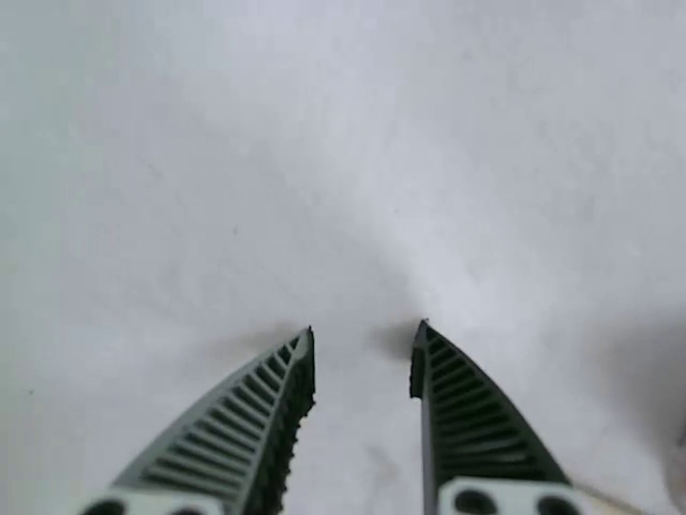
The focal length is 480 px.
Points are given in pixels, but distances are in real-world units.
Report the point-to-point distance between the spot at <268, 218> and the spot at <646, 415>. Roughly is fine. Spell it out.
Eleven centimetres.

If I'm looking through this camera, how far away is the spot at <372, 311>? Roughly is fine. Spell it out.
Twelve centimetres.

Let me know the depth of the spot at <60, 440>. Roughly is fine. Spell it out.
Fourteen centimetres.

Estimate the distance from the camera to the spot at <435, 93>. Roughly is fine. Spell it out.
Eleven centimetres.

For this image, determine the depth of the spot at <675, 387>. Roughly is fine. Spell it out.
Thirteen centimetres.

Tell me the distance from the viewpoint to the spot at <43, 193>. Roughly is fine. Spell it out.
Twelve centimetres.

